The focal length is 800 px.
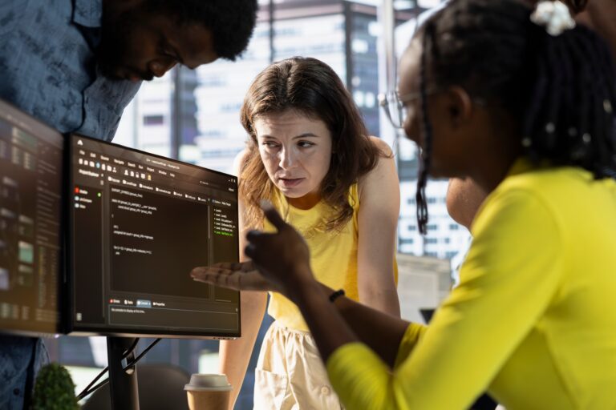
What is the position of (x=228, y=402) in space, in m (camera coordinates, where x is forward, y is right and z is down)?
(1.46, -0.14, 0.36)

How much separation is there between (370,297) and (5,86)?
92 centimetres

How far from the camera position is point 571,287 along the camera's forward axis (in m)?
0.98

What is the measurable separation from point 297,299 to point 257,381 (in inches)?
33.7

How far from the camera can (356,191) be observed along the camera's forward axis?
6.17 feet

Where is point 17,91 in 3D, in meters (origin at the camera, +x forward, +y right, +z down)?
(1.23, -0.44, -0.17)

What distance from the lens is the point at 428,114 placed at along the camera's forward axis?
1.07m

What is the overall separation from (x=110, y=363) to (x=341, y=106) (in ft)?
2.64

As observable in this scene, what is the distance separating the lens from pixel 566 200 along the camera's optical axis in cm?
99

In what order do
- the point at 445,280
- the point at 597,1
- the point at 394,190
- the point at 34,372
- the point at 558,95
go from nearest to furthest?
the point at 558,95
the point at 34,372
the point at 597,1
the point at 394,190
the point at 445,280

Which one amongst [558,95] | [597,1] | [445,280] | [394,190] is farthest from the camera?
[445,280]

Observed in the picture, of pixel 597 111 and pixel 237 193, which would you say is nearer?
pixel 597 111

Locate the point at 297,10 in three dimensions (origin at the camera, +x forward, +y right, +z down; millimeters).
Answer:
(5492, -74, -1336)

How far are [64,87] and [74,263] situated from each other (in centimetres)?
30

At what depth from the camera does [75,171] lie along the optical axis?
1.28 m

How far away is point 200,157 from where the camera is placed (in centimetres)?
540

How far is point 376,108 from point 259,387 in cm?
380

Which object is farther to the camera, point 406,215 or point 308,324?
point 406,215

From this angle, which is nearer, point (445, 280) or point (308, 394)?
point (308, 394)

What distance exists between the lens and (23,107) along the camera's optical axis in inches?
49.0

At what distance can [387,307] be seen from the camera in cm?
181

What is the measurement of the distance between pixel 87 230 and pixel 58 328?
164mm

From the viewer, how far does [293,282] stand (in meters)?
1.06
